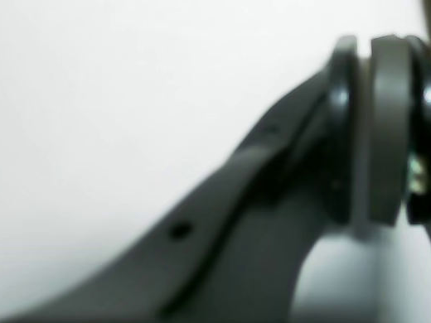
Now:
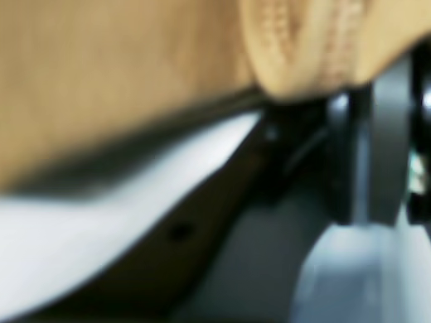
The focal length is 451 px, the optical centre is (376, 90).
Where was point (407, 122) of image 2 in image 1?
moved
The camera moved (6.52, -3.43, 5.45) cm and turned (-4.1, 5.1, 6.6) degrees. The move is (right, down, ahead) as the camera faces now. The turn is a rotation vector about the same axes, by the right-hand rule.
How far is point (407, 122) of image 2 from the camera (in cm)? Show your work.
In image 1: it moved, so can't triangulate
Estimated depth ≈ 9.8 cm
